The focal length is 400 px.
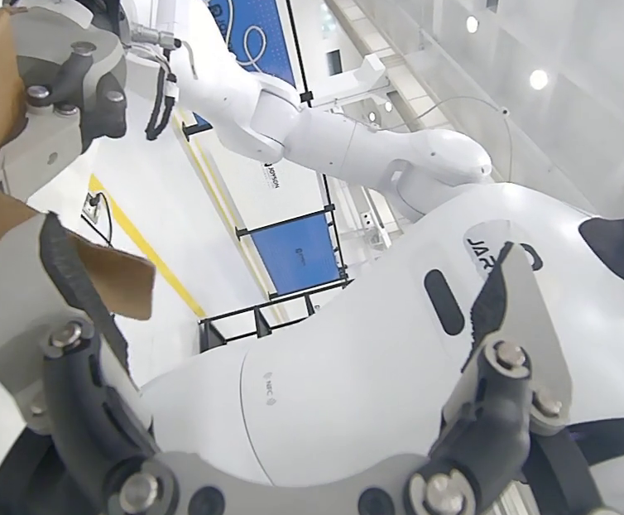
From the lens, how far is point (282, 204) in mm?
4067

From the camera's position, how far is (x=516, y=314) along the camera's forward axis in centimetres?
9.9

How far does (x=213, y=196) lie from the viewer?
3.83 metres

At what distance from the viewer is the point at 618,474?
320mm

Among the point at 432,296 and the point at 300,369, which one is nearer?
the point at 432,296

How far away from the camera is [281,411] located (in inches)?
18.09

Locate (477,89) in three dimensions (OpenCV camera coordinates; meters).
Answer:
(2.101, -2.111, 4.892)

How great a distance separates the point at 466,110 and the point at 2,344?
5.76 metres

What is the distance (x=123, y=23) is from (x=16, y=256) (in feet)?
0.69

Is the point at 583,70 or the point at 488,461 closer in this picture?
the point at 488,461

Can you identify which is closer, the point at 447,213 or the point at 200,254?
the point at 447,213

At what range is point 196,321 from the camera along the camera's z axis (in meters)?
2.54

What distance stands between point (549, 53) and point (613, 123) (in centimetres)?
94.4

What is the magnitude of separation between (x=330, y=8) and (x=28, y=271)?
715.1 cm

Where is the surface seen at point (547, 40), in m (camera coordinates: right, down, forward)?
(2.359, -2.153, 3.794)

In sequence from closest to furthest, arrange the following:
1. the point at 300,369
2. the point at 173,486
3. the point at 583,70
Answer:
the point at 173,486 → the point at 300,369 → the point at 583,70

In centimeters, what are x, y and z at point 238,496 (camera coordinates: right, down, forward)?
(-1.1, 3.5, 5.9)

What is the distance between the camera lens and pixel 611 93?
136.53 inches

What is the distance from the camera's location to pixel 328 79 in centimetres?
600.0

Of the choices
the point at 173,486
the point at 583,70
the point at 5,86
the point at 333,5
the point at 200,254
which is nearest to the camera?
the point at 173,486

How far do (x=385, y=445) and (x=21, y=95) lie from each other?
16.33 inches

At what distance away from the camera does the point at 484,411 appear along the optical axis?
3.02 inches

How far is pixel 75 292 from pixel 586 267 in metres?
0.40
